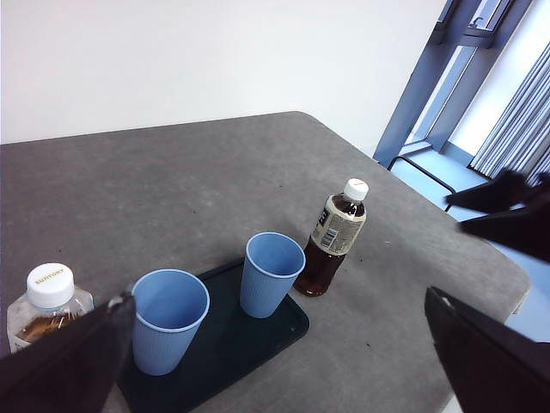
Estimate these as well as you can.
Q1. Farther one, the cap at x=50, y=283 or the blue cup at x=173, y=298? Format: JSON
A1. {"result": "blue cup"}

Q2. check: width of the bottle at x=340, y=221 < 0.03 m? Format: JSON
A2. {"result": false}

